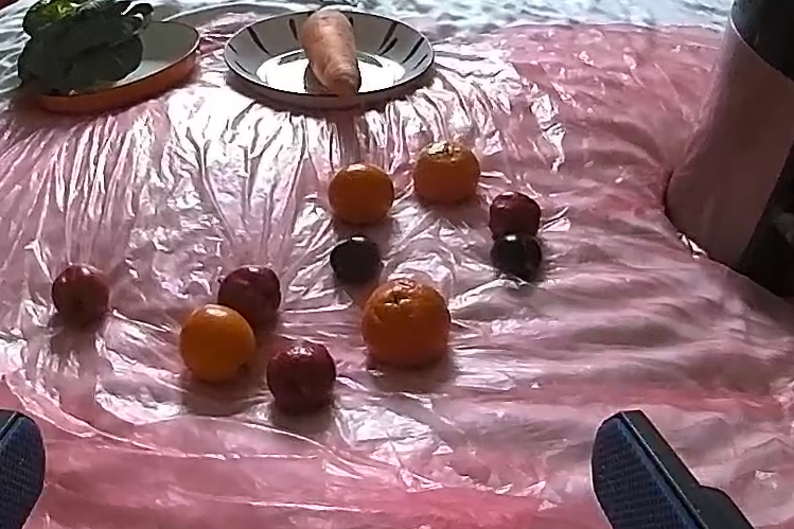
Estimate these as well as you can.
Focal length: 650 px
Return the name of the smaller real object: the largest orange seen at (405, 322) or the red fruit seen at (301, 374).

The red fruit

The orange plate seen at (170, 53) stays put; if you carried the red fruit seen at (301, 374) there, would you move it right or left across the image?

Left

Which way must the largest orange seen at (405, 322) move to reach the orange plate seen at (170, 53), left or right?

Left

